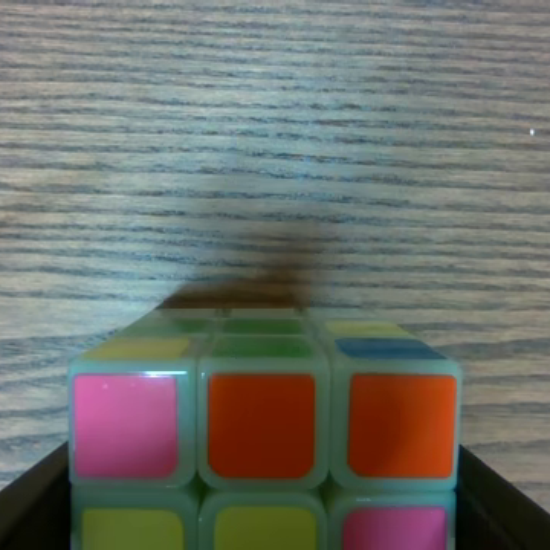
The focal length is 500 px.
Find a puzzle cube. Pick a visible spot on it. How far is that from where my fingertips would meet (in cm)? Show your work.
Where the fingertips would meet: pixel (255, 455), depth ≈ 9.5 cm
Puzzle cube: pixel (263, 520), depth ≈ 6.9 cm
Forward = object depth - fingertip depth = 6.9 - 9.5 = -2.6 cm
Right of the fingertips ≈ 0.1 cm
Down from the fingertips ≈ 0.0 cm
Distance = √(forward² + right² + down²) = √((-2.6)² + 0.1² + 0.0²) = 2.6 cm
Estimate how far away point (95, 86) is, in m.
0.12
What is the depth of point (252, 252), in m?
0.12
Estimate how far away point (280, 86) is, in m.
0.12
